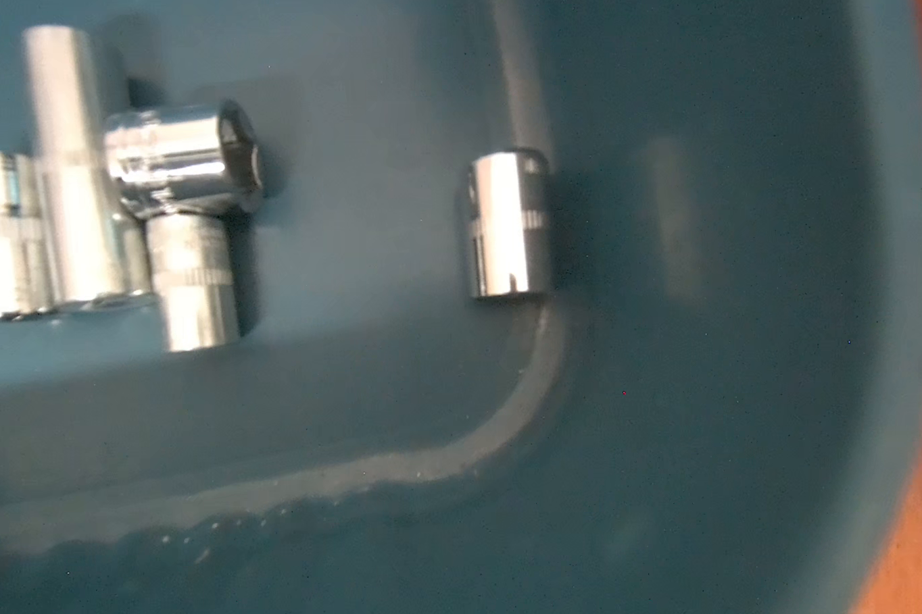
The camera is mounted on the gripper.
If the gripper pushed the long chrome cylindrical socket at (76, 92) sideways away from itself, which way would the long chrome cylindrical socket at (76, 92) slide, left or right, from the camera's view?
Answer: left
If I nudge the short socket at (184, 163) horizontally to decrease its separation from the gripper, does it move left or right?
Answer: right
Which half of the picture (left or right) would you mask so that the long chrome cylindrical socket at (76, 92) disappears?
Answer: left
